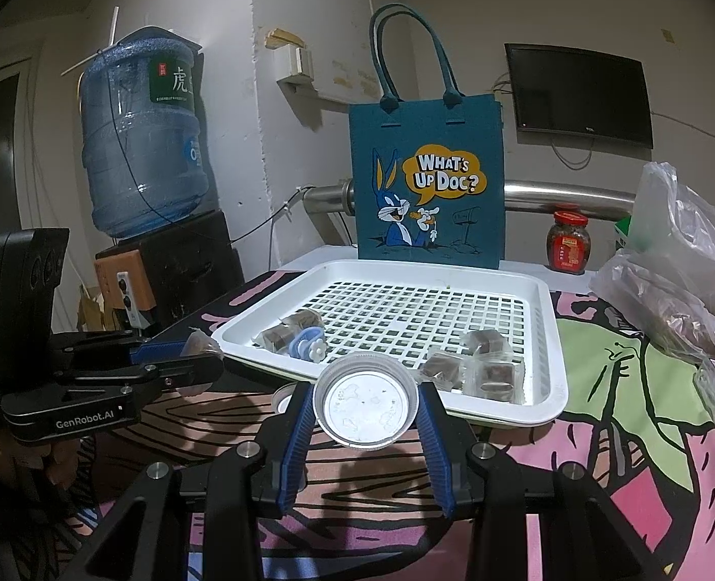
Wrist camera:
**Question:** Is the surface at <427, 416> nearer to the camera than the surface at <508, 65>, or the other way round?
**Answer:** surface at <427, 416>

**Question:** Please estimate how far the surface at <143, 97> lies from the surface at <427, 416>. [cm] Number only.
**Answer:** 61.2

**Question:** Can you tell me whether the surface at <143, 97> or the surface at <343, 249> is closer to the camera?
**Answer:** surface at <143, 97>

